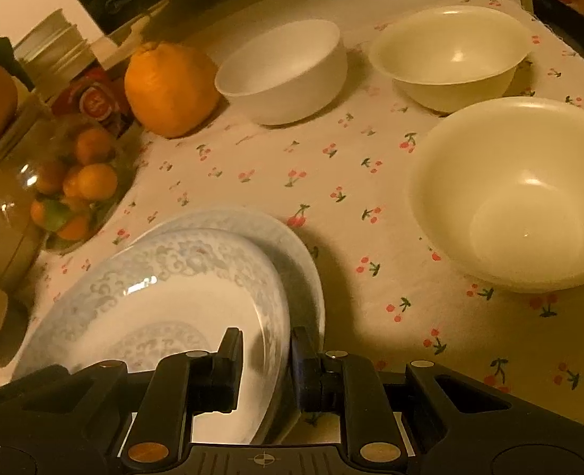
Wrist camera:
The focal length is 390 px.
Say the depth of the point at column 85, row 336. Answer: 193 mm from the camera.
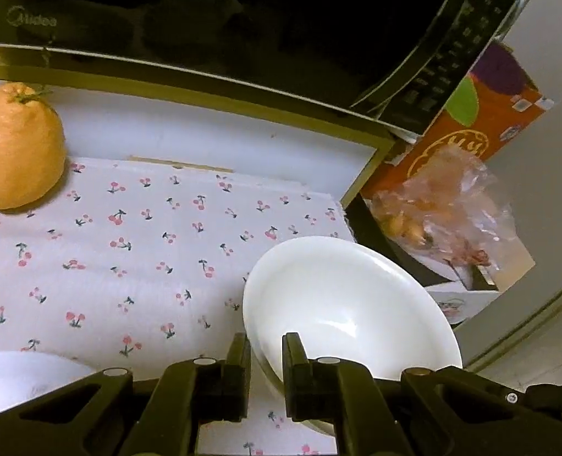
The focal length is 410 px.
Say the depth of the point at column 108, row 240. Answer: 301 mm from the camera.
